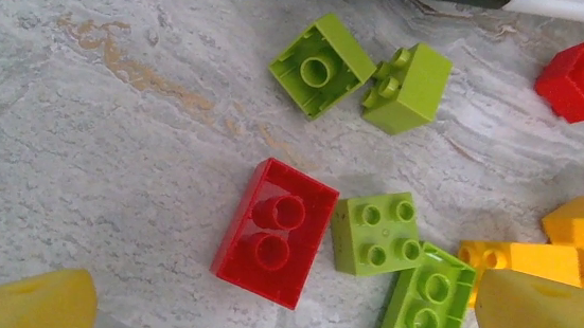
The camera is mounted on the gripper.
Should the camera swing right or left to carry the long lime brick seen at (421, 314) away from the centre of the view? Left
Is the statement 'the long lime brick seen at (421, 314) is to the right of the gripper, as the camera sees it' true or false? True
